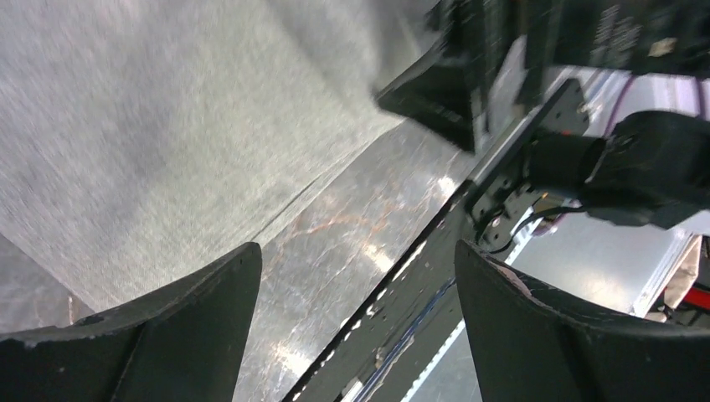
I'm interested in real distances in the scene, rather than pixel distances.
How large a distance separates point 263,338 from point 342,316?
6.6 cm

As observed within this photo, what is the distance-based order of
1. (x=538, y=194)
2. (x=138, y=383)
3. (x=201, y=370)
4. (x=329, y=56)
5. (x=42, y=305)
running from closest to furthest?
1. (x=138, y=383)
2. (x=201, y=370)
3. (x=42, y=305)
4. (x=329, y=56)
5. (x=538, y=194)

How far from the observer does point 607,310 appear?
7.8cm

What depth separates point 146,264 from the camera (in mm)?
213

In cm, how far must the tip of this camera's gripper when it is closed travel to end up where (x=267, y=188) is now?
11.3

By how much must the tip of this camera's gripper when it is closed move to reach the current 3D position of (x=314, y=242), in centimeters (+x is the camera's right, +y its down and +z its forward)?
(-3.3, 1.2, 12.1)

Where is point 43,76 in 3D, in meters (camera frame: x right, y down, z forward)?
(-0.150, -0.059, 0.170)

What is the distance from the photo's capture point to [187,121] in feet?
0.677

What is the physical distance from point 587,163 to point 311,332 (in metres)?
0.277

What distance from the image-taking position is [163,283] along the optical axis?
221 mm

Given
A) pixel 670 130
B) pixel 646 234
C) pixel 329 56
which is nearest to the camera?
pixel 329 56

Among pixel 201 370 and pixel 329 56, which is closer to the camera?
pixel 201 370

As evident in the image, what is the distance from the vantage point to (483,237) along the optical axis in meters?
0.366

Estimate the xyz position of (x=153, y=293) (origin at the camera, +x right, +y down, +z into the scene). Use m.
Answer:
(-0.053, 0.023, 0.092)

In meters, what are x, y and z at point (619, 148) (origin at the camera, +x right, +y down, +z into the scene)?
(0.204, -0.042, 0.282)

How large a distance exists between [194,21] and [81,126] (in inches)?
3.16

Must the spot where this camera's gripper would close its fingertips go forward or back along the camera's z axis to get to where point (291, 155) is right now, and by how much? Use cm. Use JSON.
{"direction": "forward", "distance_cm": 9.4}

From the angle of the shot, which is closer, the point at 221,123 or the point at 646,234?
the point at 221,123

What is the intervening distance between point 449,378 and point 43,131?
0.408m

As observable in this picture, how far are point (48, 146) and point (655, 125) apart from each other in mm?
387

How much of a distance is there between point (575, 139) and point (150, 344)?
36.9cm

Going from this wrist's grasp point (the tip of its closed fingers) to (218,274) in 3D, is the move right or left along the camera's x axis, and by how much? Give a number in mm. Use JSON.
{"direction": "left", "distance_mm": 39}

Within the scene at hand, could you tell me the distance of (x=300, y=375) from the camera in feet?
0.964

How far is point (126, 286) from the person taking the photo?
0.690 feet

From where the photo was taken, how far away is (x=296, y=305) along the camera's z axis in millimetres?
275

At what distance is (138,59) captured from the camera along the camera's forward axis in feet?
0.616

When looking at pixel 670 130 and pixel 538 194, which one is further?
pixel 538 194
